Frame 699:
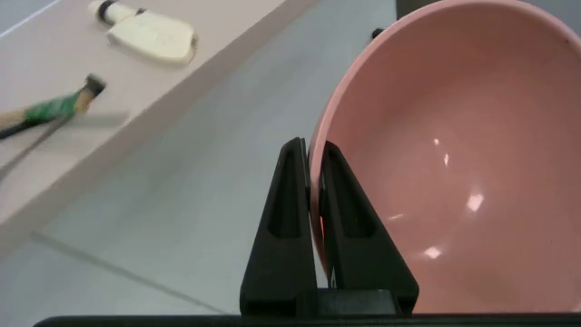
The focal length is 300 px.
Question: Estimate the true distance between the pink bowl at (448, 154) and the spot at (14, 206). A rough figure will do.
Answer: 26 centimetres

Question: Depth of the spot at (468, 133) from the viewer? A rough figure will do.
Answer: 16 centimetres

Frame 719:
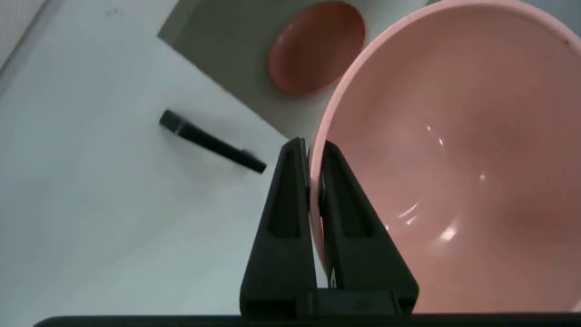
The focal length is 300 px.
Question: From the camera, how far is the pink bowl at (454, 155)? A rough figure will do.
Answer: 17 centimetres

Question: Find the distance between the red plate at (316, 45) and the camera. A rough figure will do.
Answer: 50 centimetres

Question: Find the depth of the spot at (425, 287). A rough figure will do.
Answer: 15 centimetres

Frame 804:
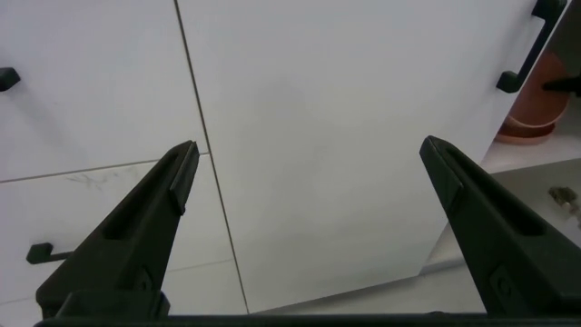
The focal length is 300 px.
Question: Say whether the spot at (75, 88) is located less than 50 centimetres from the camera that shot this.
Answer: Yep

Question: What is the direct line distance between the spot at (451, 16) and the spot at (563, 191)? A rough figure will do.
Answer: 66 centimetres

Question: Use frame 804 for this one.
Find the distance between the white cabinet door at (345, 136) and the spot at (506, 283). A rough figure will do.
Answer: 26 centimetres

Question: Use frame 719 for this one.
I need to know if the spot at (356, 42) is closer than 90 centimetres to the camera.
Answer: Yep

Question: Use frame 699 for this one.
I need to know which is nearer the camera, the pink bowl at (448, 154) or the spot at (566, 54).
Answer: The spot at (566, 54)

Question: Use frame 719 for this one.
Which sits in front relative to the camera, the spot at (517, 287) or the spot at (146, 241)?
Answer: The spot at (517, 287)

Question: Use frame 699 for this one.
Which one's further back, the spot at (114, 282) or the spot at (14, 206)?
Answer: The spot at (114, 282)

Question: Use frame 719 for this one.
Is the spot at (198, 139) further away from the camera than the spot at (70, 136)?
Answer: Yep

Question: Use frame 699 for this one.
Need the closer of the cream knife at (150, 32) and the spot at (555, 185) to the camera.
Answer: The spot at (555, 185)

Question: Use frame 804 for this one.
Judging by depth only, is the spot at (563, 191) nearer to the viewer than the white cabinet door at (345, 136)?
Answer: Nope

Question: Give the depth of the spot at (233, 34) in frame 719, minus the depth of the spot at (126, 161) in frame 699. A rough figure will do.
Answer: 39 centimetres

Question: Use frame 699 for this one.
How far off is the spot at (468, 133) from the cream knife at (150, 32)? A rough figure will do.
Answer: 27 centimetres

